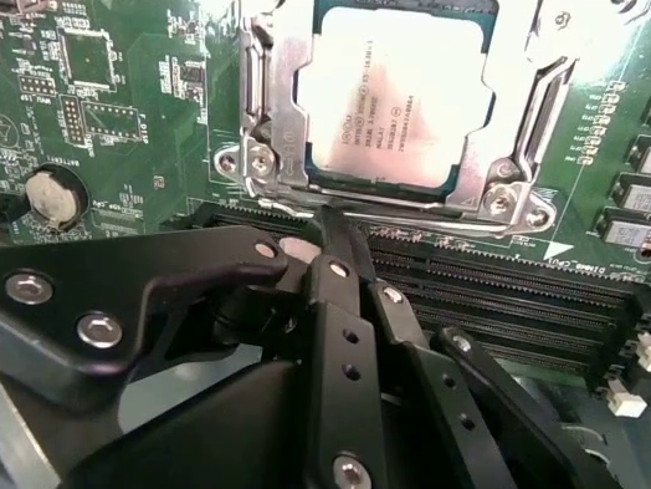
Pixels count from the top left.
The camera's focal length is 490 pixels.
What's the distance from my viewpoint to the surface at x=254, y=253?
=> Approximately 11.1 centimetres.
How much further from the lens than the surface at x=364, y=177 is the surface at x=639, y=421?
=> Approximately 2.7 centimetres.
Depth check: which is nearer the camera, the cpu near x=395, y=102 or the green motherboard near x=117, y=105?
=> The cpu.
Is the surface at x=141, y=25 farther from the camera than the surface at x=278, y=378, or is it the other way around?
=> The surface at x=141, y=25.
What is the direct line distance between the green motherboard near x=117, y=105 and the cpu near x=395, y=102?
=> Approximately 8.8 centimetres.
